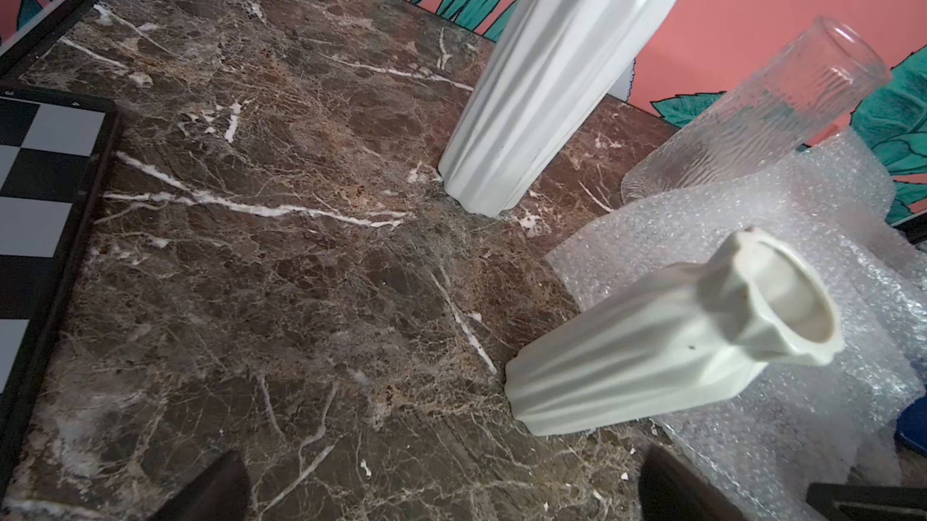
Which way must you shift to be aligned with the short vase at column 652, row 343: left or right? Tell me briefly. That's right.
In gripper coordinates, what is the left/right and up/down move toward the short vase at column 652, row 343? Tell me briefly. You'd move 0.092 m to the right and 0.027 m down.
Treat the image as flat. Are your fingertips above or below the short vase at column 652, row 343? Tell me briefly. The fingertips appear below the short vase at column 652, row 343 in the image.
